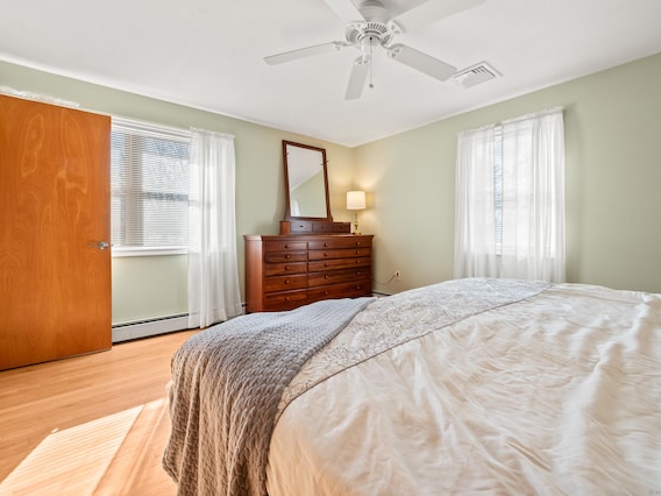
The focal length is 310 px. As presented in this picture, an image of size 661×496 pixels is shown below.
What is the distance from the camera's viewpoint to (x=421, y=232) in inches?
156

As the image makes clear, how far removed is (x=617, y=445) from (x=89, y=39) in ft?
11.0

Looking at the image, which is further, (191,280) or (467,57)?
(191,280)

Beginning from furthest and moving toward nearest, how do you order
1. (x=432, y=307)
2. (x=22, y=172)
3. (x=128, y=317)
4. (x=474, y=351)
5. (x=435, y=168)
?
(x=435, y=168) > (x=128, y=317) > (x=22, y=172) > (x=432, y=307) > (x=474, y=351)

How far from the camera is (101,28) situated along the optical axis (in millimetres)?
2149

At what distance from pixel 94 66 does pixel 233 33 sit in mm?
1362

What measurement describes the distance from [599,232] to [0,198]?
15.8 ft

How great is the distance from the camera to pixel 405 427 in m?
0.61

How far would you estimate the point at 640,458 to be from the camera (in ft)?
1.70

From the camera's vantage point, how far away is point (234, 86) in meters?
2.94

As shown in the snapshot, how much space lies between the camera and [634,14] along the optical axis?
192 cm

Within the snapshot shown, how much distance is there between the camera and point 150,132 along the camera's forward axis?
3188 millimetres

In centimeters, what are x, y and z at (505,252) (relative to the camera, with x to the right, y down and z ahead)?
(179, 4, 315)

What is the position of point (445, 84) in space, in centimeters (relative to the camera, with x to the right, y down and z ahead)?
(106, -151, 286)

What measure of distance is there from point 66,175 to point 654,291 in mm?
4822

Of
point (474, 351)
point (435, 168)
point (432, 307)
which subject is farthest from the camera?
point (435, 168)

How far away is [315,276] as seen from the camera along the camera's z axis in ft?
12.6

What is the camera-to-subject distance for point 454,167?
360cm

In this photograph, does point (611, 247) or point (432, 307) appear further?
point (611, 247)

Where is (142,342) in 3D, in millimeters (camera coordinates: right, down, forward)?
(-1806, 913, 3054)

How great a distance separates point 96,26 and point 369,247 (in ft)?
11.3

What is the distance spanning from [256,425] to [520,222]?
3.19 metres

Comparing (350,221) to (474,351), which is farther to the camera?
(350,221)
